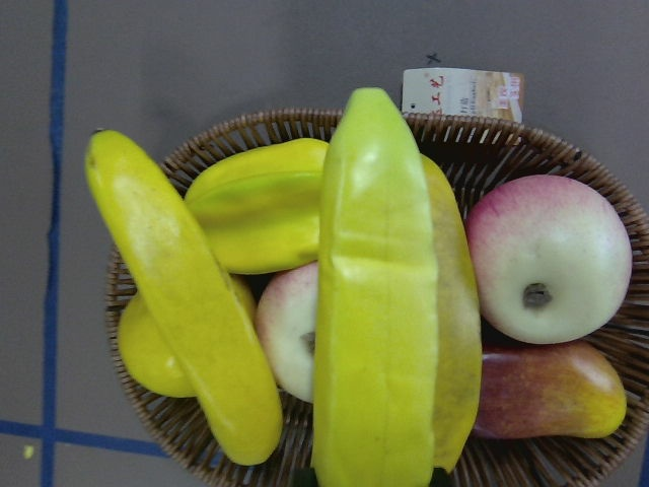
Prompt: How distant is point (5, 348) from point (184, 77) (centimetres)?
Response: roughly 22.7 centimetres

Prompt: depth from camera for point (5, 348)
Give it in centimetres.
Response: roughly 32.8 centimetres

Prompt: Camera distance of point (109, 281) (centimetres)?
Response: roughly 27.1 centimetres

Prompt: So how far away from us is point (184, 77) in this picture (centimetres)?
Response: roughly 29.9 centimetres

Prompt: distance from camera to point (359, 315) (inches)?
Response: roughly 4.6 inches

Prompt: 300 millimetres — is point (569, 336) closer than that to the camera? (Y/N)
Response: Y

